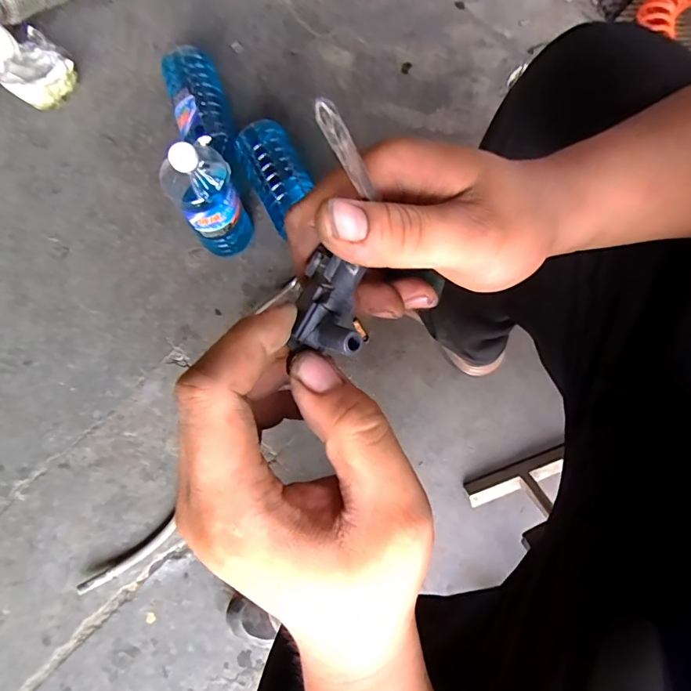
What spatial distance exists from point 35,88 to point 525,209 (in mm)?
1083

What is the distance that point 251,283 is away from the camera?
0.850m

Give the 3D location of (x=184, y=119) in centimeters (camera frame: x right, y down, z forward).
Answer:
(-29.5, -41.4, 84.8)

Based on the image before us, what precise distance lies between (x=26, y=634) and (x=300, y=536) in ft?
2.790

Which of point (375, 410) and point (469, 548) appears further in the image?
point (469, 548)

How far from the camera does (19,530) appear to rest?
30.25 inches

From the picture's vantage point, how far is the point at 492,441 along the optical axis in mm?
780

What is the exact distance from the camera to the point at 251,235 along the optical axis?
86.0 centimetres

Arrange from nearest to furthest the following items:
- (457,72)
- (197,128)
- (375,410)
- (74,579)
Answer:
1. (375,410)
2. (74,579)
3. (197,128)
4. (457,72)

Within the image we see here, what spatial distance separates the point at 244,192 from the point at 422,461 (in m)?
0.582

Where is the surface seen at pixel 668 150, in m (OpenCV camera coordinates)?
(0.162, -0.097, 0.232)

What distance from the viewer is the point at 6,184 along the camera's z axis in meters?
0.927

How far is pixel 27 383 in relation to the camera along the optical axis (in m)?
0.825

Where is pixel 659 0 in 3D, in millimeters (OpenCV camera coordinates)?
(580, -637, 856)

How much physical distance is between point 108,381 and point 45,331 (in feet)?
0.510

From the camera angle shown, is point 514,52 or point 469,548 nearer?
point 469,548

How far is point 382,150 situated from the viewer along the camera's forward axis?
7.64 inches

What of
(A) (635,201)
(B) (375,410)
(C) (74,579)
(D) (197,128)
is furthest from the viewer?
(D) (197,128)

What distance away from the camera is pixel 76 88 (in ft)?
3.145

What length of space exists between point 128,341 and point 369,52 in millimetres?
738

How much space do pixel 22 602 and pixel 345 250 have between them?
885mm

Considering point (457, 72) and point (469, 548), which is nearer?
point (469, 548)

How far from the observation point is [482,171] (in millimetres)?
193
